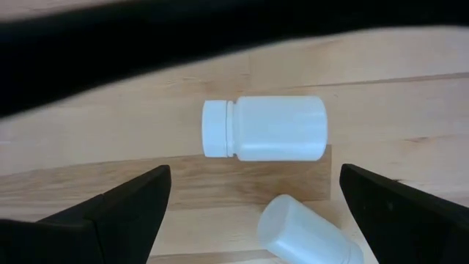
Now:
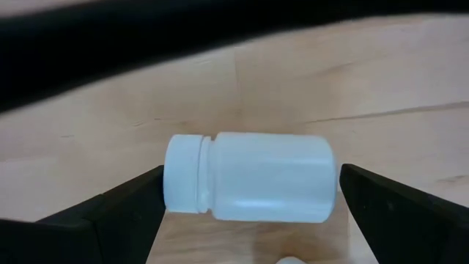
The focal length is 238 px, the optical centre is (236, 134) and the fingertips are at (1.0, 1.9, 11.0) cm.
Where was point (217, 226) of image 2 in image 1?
[226, 168]
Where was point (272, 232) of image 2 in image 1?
[268, 175]
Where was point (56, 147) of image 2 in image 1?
[106, 99]
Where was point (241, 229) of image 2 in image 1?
[245, 171]
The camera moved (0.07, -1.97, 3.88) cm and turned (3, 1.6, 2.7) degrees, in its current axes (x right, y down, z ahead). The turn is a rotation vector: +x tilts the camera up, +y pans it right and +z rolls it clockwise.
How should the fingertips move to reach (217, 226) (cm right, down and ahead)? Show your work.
Same point in image 1: (226, 168)
Lens distortion: small
Without the rotation = (226, 168) rotated by (-3, -1.6, -2.7) degrees = (221, 181)
Disparity in y = 181 - 226 = -45 px
Pixels from centre = 181 - 134 = 47 px
Depth = (focal length * move down - pixels from centre * move ahead) / disparity = (238 * (-1.97) - 47 * 3.88) / (-45) = (-468.86 - 182.36) / (-45) = -651.22 / (-45) = 14.5 cm
Right of the camera = (x - centre x) * depth / focal length = (217 - 236) * 14.5 / 238 = -1.2 cm
Down from the camera = (y - centre y) * depth / focal length = (226 - 134) * 14.5 / 238 = 5.6 cm
Offset = (right, down, depth) - fingertips = (-1.2, 5.6, 14.5) - (1.0, 1.9, 11.0) = (-2.2, 3.7, 3.5) cm
Between the fingers? no
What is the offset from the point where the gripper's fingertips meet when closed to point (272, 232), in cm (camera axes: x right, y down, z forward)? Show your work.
Same point in image 1: (268, 175)
Lens distortion: small
Without the rotation = (268, 175) rotated by (-3, -1.6, -2.7) degrees = (264, 186)
Disparity in y = 186 - 232 = -46 px
Pixels from centre = 186 - 134 = 52 px
Depth = (focal length * move down - pixels from centre * move ahead) / disparity = (238 * (-1.97) - 52 * 3.88) / (-46) = (-468.86 - 201.76) / (-46) = -670.62 / (-46) = 14.6 cm
Right of the camera = (x - centre x) * depth / focal length = (272 - 236) * 14.6 / 238 = 2.2 cm
Down from the camera = (y - centre y) * depth / focal length = (232 - 134) * 14.6 / 238 = 6.0 cm
Offset = (right, down, depth) - fingertips = (2.2, 6.0, 14.6) - (1.0, 1.9, 11.0) = (1.2, 4.1, 3.6) cm
Between the fingers? no
